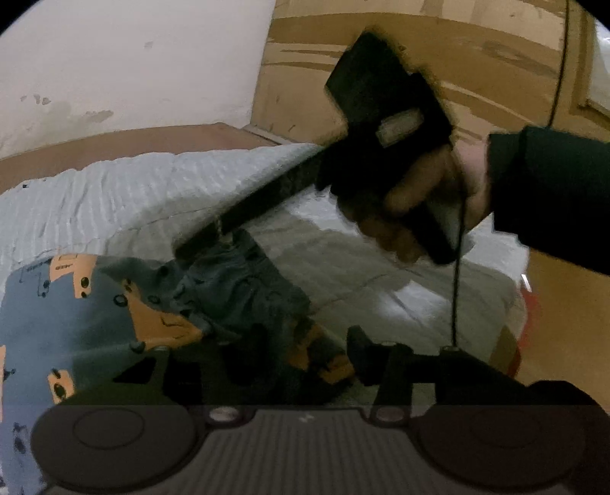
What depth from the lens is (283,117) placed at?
1.168 m

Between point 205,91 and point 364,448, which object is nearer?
point 364,448

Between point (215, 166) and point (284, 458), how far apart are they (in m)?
0.506

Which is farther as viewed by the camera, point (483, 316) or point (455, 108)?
point (455, 108)

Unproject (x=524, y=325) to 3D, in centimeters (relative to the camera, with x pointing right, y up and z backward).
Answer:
(39.8, -11.7, -39.7)

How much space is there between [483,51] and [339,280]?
31.06 inches

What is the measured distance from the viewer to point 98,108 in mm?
833

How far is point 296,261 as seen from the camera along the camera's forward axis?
289 mm

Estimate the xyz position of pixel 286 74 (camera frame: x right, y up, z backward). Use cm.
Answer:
(-9.9, 85.9, -108.0)

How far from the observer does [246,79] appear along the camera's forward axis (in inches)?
47.54

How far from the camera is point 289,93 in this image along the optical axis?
43.24 inches

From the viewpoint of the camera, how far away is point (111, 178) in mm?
379

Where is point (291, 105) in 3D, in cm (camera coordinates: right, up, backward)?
(-7.4, 69.5, -111.0)

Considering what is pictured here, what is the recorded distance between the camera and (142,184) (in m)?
0.371

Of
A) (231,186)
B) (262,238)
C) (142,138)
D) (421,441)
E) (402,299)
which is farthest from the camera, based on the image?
(142,138)

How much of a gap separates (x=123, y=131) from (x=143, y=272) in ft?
3.989

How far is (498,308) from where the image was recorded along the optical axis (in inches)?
12.06

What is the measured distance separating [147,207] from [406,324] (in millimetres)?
338

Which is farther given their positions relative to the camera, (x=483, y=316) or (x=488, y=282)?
(x=488, y=282)

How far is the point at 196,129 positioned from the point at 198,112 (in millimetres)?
167

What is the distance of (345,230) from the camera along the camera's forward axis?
369mm

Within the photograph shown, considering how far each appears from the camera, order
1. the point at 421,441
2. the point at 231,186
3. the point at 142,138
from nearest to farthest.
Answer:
the point at 421,441, the point at 231,186, the point at 142,138

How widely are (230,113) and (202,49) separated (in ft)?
1.280
